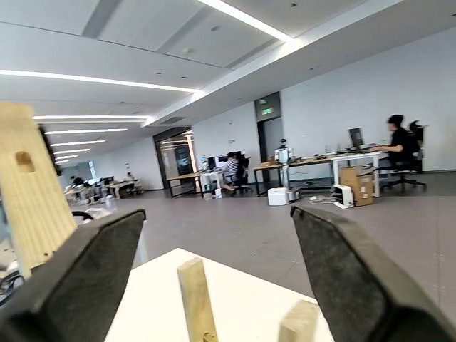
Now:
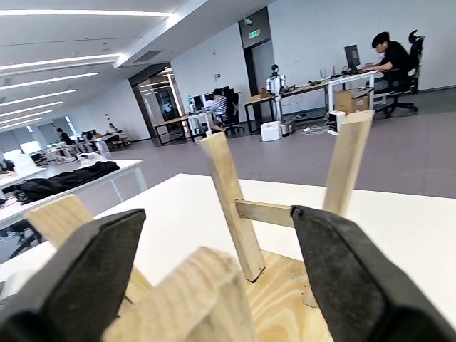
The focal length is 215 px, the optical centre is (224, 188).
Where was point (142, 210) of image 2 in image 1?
on the gripper
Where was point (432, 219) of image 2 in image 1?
out of view
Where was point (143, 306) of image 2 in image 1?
out of view
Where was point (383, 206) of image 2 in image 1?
out of view
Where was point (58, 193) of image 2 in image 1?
hidden
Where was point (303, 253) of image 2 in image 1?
on the gripper
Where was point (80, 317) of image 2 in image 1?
on the gripper
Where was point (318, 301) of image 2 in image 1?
on the gripper
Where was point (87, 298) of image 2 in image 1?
on the gripper
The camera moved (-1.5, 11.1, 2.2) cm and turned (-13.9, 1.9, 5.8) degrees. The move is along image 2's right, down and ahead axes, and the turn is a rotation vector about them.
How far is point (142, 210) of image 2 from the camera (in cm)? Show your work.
In image 1: it moves with the camera, so can't triangulate
Depth ≈ 9.8 cm
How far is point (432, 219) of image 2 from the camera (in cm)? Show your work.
In image 1: out of view, so can't triangulate
Depth ≈ 33.9 cm
